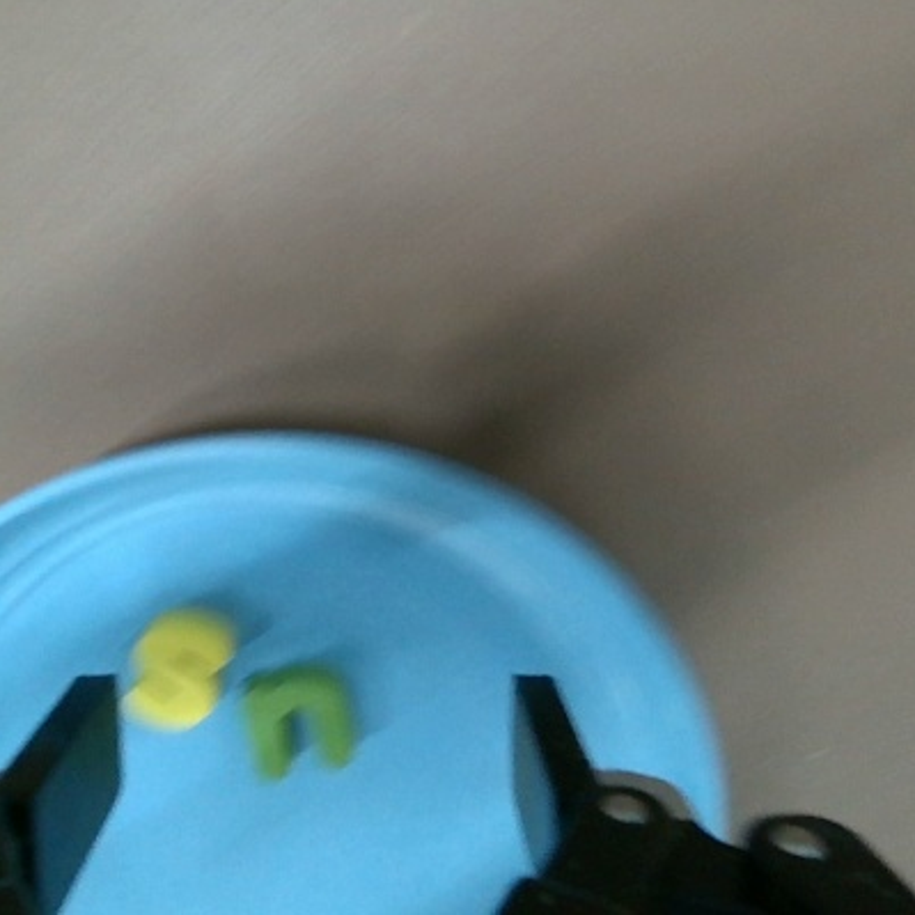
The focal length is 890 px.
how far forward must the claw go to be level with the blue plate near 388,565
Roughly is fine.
Roughly 3 cm ahead of the tips.
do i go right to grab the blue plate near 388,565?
yes
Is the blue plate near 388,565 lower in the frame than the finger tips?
No.
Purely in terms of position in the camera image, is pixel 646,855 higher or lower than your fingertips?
In the camera image, pixel 646,855 appears lower than the fingertips.
